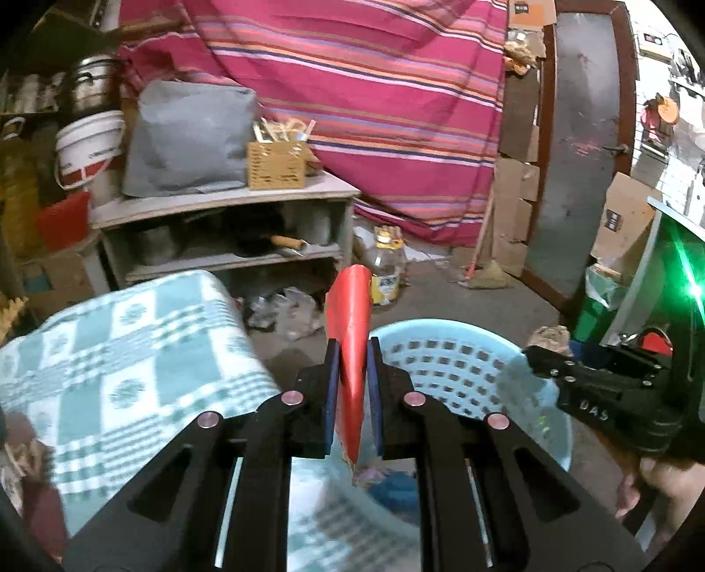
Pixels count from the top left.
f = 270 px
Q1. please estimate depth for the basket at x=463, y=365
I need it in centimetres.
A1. 31.5 cm

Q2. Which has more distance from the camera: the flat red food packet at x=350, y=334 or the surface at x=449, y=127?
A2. the surface at x=449, y=127

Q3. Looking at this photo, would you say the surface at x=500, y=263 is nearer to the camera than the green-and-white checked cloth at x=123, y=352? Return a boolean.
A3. false

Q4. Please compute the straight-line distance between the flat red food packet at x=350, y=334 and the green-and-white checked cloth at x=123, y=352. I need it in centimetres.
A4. 31.9 cm

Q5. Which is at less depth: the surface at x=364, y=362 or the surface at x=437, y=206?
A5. the surface at x=364, y=362

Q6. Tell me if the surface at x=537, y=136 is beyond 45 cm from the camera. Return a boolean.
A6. true

